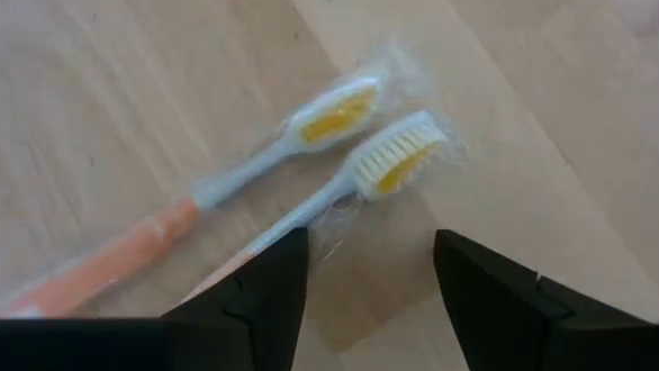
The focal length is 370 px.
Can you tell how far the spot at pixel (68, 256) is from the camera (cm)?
9.4 cm or so.
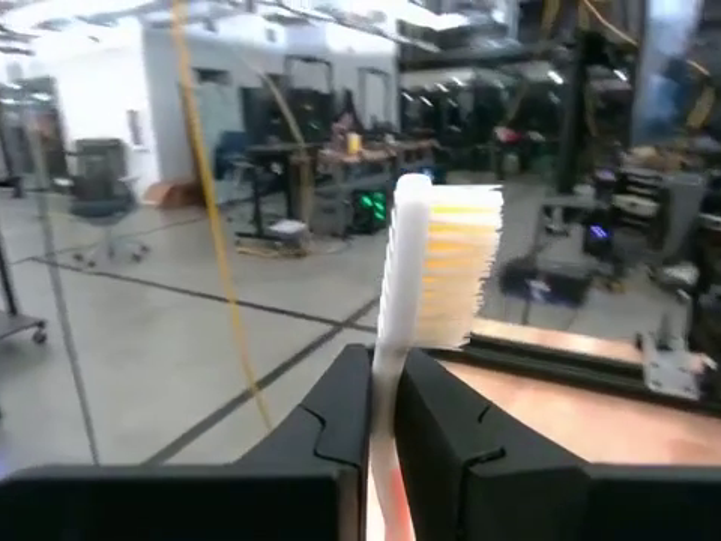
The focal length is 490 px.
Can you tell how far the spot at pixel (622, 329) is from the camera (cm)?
279.5 cm or so.
